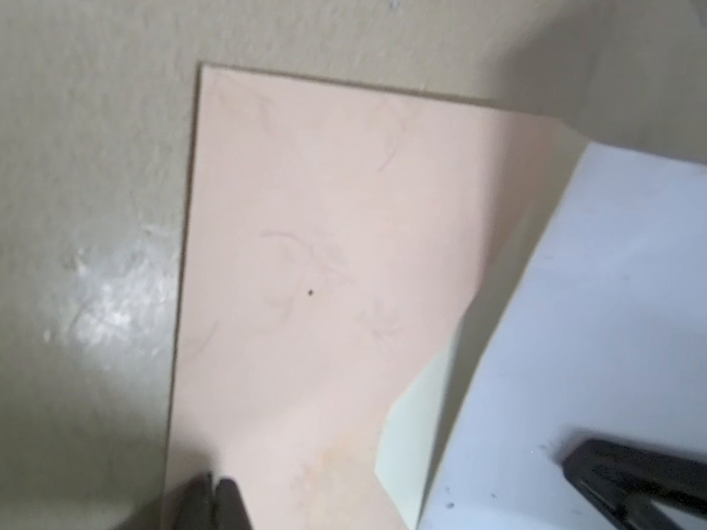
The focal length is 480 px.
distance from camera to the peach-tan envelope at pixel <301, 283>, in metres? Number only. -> 0.093
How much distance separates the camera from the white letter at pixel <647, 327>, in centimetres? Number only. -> 13.5
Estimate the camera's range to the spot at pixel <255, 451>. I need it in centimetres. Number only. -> 9.9
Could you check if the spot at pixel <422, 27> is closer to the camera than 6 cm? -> nope
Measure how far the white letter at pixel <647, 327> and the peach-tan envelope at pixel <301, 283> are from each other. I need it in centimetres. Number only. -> 8.6
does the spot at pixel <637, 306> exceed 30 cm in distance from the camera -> nope
